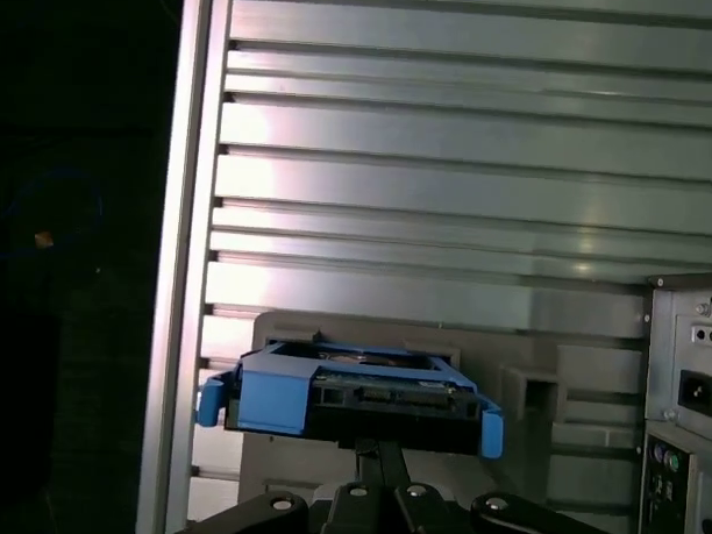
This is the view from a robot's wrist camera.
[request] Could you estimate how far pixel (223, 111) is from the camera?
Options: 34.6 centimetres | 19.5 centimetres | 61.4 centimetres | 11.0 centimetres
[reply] 34.6 centimetres
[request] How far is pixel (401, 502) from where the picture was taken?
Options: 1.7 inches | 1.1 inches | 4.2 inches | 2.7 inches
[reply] 4.2 inches
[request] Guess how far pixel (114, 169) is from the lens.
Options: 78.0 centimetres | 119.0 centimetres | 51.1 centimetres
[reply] 119.0 centimetres
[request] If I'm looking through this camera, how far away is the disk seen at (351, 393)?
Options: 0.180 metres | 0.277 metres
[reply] 0.180 metres
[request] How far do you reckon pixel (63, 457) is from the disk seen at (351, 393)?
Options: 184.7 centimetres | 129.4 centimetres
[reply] 129.4 centimetres
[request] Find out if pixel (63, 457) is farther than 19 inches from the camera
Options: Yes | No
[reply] Yes
